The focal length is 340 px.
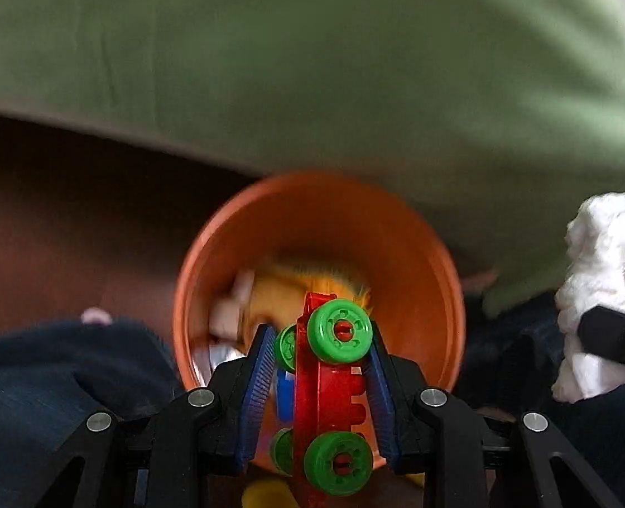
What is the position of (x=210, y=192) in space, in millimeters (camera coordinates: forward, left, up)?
(537, 167, 100)

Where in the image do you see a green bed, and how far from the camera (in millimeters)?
(317, 29), 159 millimeters

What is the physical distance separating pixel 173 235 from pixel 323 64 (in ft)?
1.318

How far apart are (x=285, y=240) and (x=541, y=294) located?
11.53 inches

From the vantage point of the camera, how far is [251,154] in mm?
278

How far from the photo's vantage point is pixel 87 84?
21.4cm

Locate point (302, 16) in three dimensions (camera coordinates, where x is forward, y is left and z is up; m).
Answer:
(0.153, 0.006, 0.128)

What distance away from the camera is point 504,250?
12.80 inches

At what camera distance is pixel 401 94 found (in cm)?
18.7

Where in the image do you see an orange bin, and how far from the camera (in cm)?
(434, 274), 29.7 cm

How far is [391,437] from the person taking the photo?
0.074 metres

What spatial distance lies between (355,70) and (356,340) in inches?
6.08

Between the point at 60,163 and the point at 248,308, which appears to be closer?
the point at 248,308

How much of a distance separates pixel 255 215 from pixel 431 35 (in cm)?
19.7

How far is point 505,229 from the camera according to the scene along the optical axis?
290 millimetres

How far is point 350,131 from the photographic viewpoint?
0.227 metres

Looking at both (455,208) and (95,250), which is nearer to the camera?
(455,208)

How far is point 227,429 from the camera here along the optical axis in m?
0.071

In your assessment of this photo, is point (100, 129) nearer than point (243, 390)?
No
